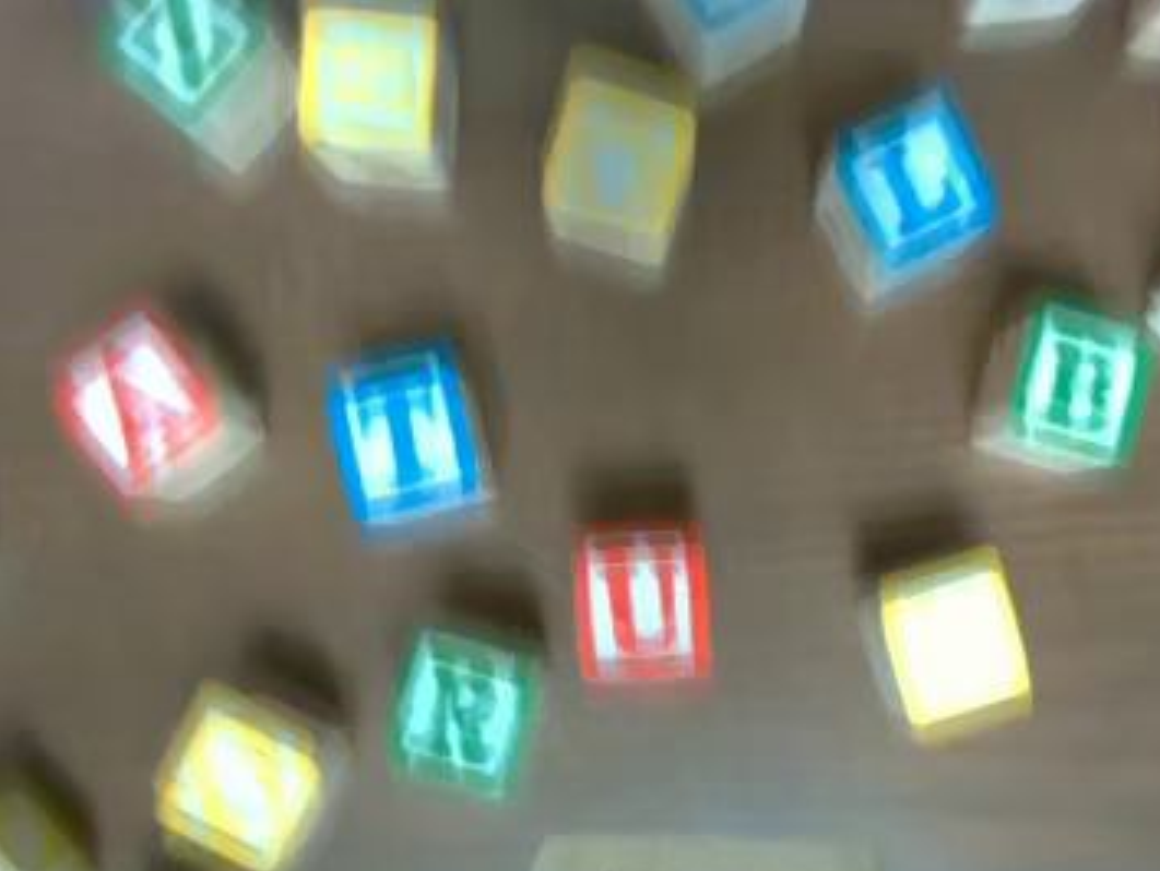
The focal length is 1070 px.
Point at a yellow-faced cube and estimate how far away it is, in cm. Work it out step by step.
Position in the image: (620, 155)
Endpoints: (553, 141), (690, 175)
Apparent size = sqrt((690 - 553)**2 + (175 - 141)**2) = 141 px
True size ~ 3.2 cm
Depth = focal length * true size / apparent size = 1070 * 3.2 / 141 = 24.3 cm
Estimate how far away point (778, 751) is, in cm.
27.8
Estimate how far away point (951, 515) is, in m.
0.277
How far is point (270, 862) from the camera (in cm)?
24.4
